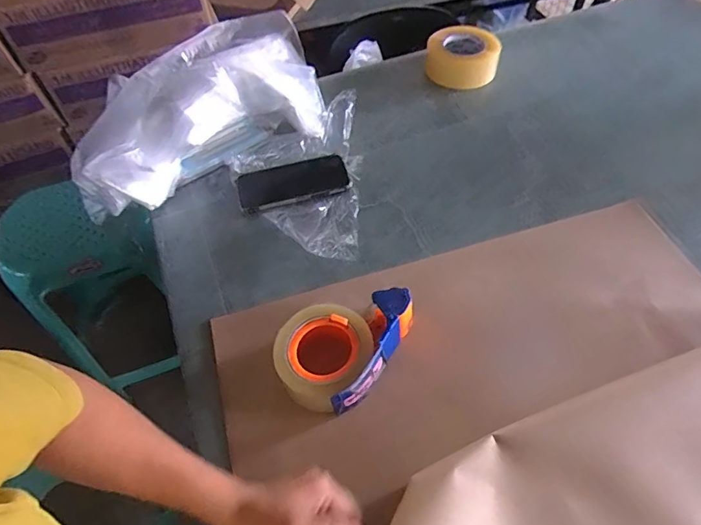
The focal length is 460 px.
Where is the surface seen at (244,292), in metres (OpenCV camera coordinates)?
(-0.140, 0.040, 0.624)

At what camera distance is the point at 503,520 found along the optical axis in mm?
371

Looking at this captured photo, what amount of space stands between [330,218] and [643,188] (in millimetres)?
471

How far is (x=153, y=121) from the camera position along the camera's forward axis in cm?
71.3

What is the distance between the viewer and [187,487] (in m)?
0.375

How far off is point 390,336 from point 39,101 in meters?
1.260

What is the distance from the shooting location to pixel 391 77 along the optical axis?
3.036ft

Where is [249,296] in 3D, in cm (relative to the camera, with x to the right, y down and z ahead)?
(-13.2, 4.5, 61.8)

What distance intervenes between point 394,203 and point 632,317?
0.350 meters

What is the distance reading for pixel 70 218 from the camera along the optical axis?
1.134 m

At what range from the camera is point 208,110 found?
0.710 meters

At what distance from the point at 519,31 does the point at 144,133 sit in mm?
766

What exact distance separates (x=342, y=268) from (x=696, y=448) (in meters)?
0.422

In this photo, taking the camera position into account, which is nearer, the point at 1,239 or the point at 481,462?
the point at 481,462

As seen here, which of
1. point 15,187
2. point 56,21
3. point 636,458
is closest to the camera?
point 636,458

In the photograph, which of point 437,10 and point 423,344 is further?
point 437,10

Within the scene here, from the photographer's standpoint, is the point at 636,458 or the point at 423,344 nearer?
the point at 636,458

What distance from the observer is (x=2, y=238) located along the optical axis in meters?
1.140

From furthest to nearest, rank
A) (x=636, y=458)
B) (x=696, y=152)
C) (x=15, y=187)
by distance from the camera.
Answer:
1. (x=15, y=187)
2. (x=696, y=152)
3. (x=636, y=458)

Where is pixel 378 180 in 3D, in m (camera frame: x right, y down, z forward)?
(0.045, -0.129, 0.732)

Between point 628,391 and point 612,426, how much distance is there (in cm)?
4.4

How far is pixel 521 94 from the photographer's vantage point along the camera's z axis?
85.5 cm

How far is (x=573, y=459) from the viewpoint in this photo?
400 mm
